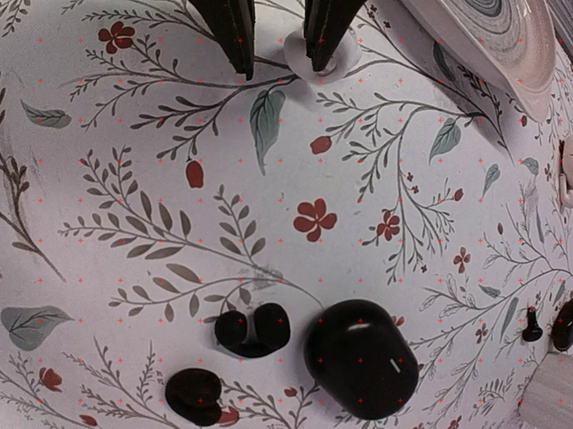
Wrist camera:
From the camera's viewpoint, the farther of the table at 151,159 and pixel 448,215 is pixel 448,215.
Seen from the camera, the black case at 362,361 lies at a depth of 10.4cm.
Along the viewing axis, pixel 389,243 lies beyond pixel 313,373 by 2.4cm.
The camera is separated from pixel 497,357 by 17.3cm.
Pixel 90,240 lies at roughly 9.2cm from the camera.
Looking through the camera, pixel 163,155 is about 9.8cm away.
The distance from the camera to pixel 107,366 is 9.5cm.
